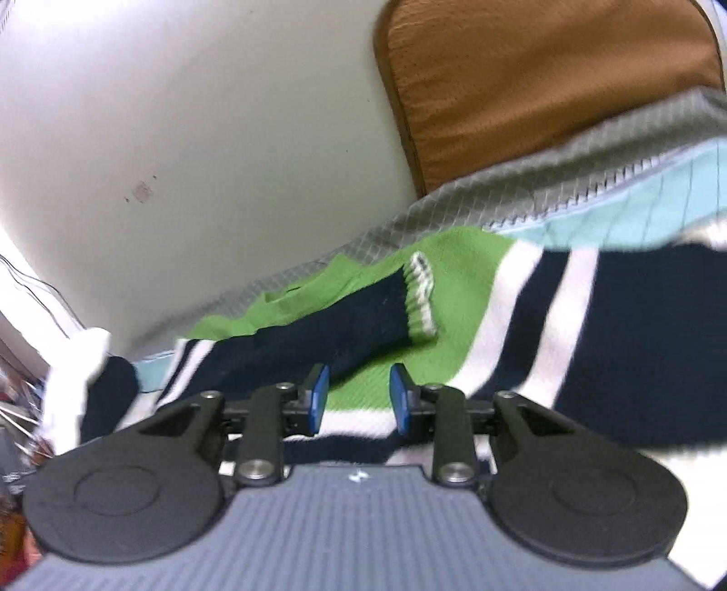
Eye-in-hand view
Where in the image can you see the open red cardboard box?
Can't see any open red cardboard box.
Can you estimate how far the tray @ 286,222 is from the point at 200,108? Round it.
No tray in view.
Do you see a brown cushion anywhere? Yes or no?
Yes.
